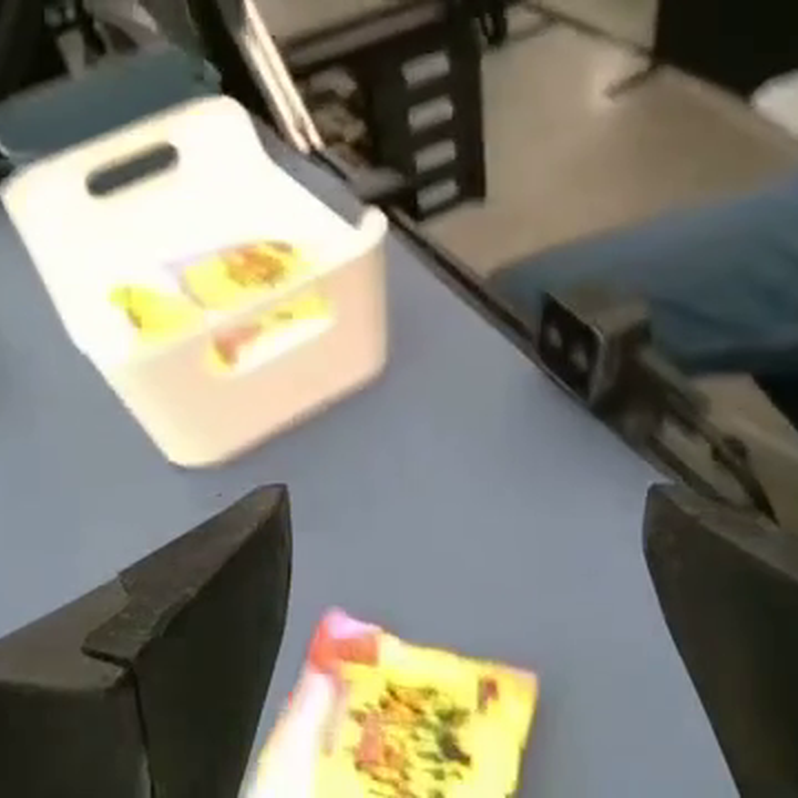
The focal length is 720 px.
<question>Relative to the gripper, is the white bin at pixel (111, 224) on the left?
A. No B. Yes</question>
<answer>B</answer>
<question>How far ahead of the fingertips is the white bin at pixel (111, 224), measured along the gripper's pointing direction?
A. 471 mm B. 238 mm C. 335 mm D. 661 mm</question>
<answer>C</answer>
